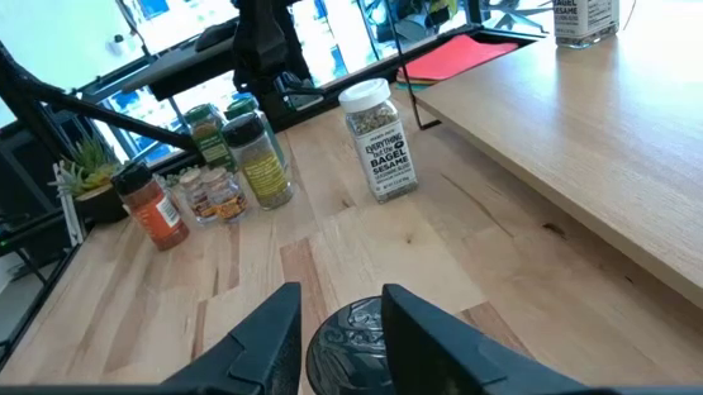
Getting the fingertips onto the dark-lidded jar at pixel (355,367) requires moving 0.4cm to the right, 2.2cm down and 0.0cm forward.
